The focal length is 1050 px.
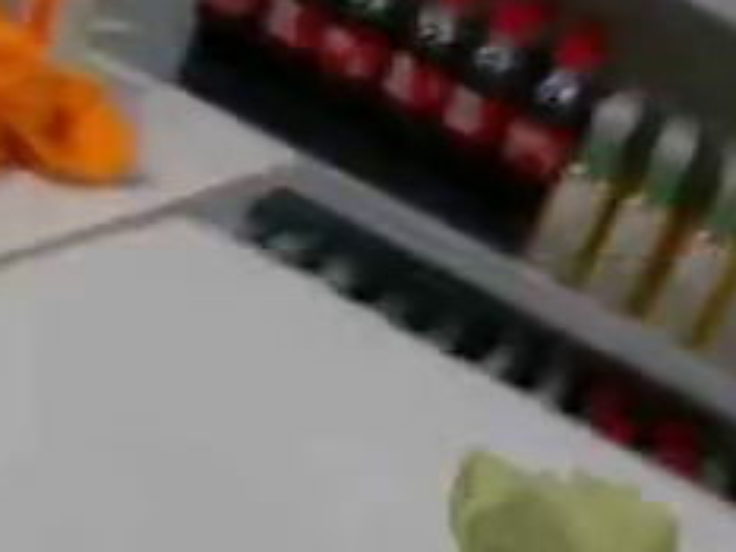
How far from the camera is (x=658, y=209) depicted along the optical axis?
1086 millimetres

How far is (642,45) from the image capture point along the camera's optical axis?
1.34 m

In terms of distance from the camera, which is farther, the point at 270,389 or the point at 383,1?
the point at 383,1

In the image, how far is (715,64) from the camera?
4.328 ft

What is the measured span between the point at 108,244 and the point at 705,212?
70.0 centimetres

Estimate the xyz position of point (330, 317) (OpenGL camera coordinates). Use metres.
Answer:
(-0.020, -0.025, -0.625)

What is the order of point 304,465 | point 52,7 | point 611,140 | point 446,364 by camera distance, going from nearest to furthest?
point 304,465, point 446,364, point 52,7, point 611,140

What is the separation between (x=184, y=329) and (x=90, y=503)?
0.16 metres

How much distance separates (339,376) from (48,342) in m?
0.15

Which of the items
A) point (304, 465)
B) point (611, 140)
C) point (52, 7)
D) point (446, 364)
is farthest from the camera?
point (611, 140)

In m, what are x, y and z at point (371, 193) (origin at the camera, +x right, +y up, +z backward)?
(0.008, 0.085, -1.136)

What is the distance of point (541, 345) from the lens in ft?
4.36

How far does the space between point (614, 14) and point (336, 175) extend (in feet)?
1.50

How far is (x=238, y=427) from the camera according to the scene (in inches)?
18.77

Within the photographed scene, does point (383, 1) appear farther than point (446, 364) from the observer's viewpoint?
Yes

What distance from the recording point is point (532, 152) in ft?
3.63

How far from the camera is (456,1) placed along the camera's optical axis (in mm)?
1128

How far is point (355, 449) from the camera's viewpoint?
1.632 ft

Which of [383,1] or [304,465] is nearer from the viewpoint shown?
[304,465]

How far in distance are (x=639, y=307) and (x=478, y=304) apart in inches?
11.31

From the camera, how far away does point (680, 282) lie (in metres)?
1.09

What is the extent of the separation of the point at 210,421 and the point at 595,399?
31.27 inches

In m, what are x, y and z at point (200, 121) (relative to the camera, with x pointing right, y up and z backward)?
(-0.130, 0.122, -0.894)
